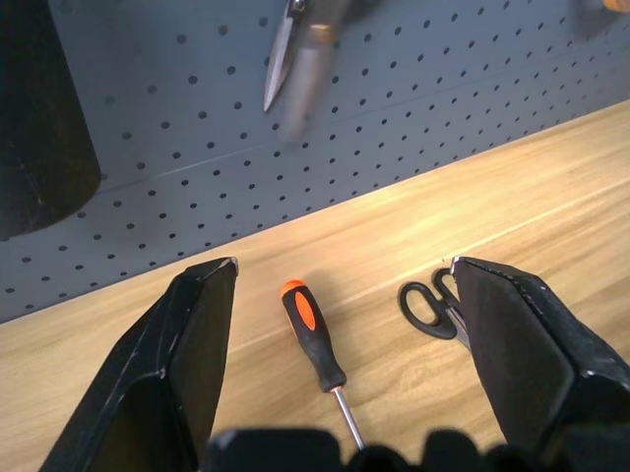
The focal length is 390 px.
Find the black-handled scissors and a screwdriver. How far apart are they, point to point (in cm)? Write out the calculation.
Black-handled scissors: pixel (449, 326), depth ~ 28.7 cm
Screwdriver: pixel (307, 322), depth ~ 27.9 cm
Difference in the image plane ~ 10.5 cm
Depth difference = 28.7 - 27.9 = 0.8 cm
Straight-line distance = sqrt(difference in the image plane**2 + depth difference**2) = sqrt(10.5**2 + 0.8**2) = 10.5 cm
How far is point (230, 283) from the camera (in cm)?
10.1
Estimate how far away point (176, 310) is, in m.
0.072
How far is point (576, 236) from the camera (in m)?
0.336
